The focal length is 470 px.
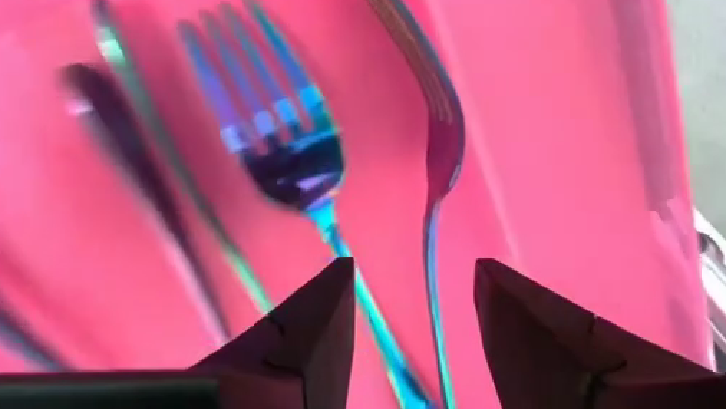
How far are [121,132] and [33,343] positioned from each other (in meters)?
0.06

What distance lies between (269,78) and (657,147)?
0.451 feet

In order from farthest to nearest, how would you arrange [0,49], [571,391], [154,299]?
[154,299], [0,49], [571,391]

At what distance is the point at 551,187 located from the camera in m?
0.15

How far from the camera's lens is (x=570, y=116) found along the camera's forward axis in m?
0.15

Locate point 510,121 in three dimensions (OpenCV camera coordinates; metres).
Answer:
(0.046, -0.026, 0.142)

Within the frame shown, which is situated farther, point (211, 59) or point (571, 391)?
point (211, 59)

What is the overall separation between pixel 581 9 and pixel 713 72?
4.341 ft

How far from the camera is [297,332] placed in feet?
0.23

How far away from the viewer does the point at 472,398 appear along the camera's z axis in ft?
0.55

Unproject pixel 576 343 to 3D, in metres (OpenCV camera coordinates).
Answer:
(0.030, 0.020, 0.065)

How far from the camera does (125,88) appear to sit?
110 millimetres

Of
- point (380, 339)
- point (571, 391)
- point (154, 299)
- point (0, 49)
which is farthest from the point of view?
point (380, 339)

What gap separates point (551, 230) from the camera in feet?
0.52

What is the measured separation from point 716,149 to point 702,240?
136.0cm

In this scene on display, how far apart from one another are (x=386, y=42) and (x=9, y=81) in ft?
0.29

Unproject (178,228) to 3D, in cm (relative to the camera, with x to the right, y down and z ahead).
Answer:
(-4.9, 0.6, 12.3)

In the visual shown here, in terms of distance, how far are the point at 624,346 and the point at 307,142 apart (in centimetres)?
8.8

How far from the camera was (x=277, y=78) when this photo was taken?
118mm

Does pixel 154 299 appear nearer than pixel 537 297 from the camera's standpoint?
No

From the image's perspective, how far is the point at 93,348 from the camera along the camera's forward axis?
5.00 inches

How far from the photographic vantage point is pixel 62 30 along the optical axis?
0.341ft

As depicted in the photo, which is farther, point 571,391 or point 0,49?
point 0,49
